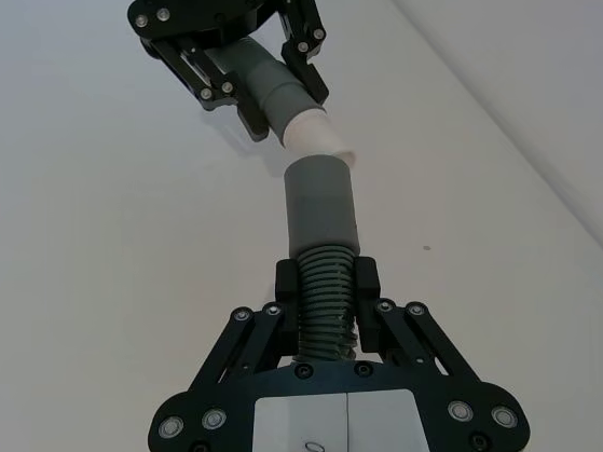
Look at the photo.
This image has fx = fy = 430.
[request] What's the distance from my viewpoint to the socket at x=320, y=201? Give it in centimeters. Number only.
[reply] 17.6
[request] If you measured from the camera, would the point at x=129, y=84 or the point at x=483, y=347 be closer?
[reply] point at x=483, y=347
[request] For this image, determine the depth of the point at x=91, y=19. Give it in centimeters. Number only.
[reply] 48.2
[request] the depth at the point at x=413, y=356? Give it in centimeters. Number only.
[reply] 13.3
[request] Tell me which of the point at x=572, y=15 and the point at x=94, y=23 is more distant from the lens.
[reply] point at x=94, y=23
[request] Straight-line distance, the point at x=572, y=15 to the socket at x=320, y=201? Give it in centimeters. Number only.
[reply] 37.0
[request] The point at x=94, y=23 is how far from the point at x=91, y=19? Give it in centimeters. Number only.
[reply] 0.7
